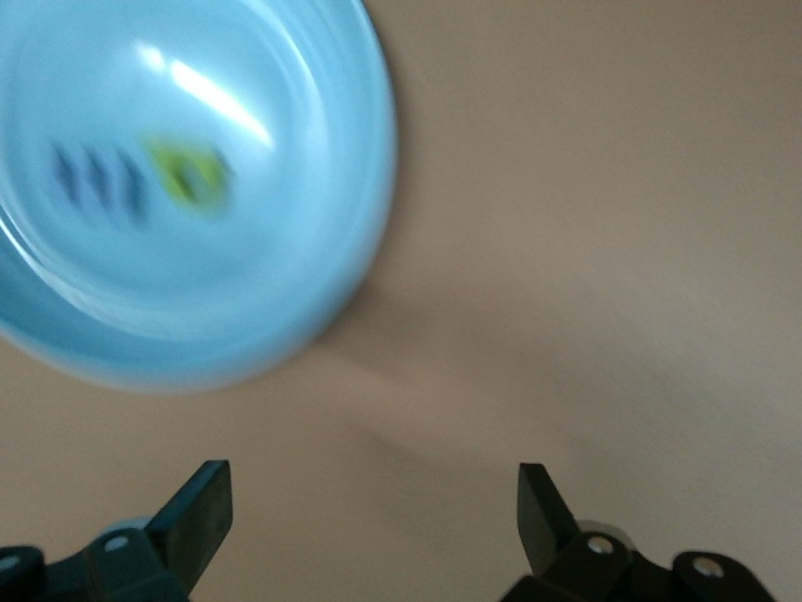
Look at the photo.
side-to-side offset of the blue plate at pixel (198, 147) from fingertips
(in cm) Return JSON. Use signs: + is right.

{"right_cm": -7.5}

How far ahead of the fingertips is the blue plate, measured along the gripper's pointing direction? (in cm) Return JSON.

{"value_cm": 4.7}

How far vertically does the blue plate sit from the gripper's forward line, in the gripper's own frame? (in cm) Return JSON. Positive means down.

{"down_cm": -12.4}

